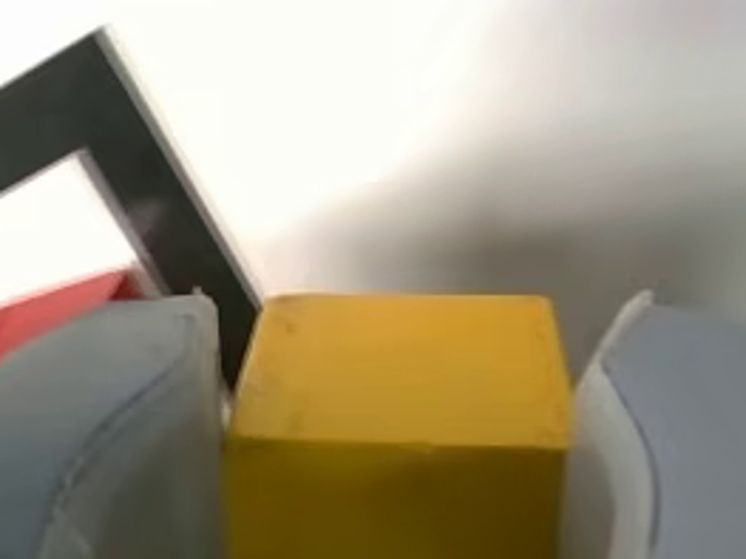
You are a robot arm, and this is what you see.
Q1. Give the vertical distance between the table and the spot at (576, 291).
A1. roughly 0.0 centimeters

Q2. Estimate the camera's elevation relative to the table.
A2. roughly 21.2 centimeters

